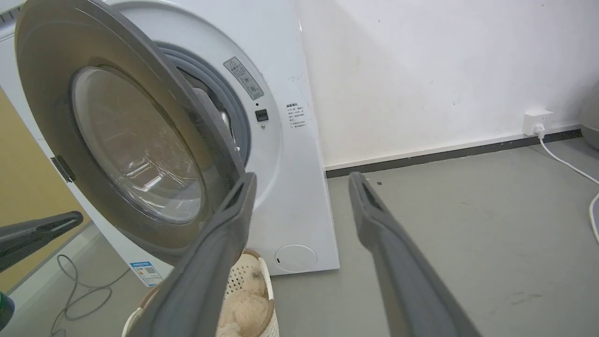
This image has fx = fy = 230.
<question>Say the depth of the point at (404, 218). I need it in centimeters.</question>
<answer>79.2 centimeters</answer>
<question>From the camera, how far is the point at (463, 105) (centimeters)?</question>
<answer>92.8 centimeters</answer>
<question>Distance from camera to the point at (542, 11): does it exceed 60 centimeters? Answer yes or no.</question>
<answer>yes</answer>
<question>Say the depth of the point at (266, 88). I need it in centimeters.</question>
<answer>42.5 centimeters</answer>
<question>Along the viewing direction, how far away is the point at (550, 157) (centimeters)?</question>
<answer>89.1 centimeters</answer>
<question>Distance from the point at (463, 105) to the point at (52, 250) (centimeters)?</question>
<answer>181.3 centimeters</answer>
